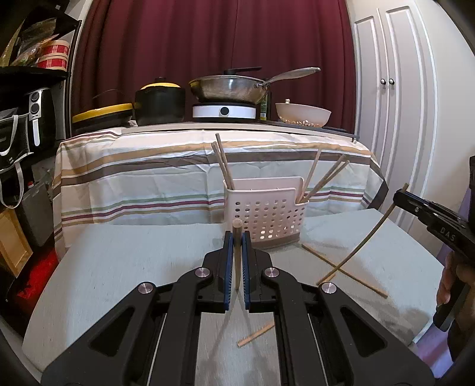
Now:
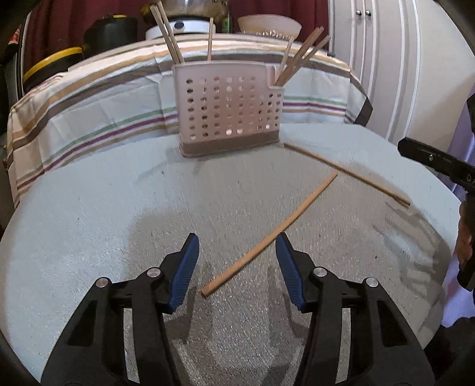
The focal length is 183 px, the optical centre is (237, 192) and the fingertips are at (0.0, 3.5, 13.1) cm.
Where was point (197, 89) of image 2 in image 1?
[243, 209]
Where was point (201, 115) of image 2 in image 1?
[243, 226]
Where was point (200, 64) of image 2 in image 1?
[247, 191]
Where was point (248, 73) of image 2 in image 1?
[281, 197]
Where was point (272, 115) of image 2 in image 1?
[296, 223]
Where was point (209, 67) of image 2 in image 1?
[253, 194]
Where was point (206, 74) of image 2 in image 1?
[250, 199]
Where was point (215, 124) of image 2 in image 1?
[252, 233]
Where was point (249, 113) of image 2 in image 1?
[278, 225]
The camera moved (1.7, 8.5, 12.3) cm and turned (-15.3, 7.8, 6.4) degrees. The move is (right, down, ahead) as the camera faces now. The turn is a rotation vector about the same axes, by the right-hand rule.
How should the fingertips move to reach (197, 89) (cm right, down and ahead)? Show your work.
Match in image 1: (243, 209)
Lens distortion: too large to triangulate
Estimated depth: about 22.5 cm
Right of the camera: about -5.7 cm
Down from the camera: about -14.4 cm
Offset = (right, down, depth) - fingertips = (-5.7, -14.4, 22.5) - (0.0, 3.5, 13.1) = (-5.7, -17.9, 9.4) cm
Would the fingertips close on that exact spot? no
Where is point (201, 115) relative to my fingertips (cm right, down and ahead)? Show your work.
Match in image 1: (243, 226)
Lens distortion: too large to triangulate
Estimated depth: about 25.2 cm
Right of the camera: about -5.4 cm
Down from the camera: about -11.4 cm
Offset = (right, down, depth) - fingertips = (-5.4, -11.4, 25.2) - (0.0, 3.5, 13.1) = (-5.4, -14.9, 12.1) cm
Would the fingertips close on that exact spot? no
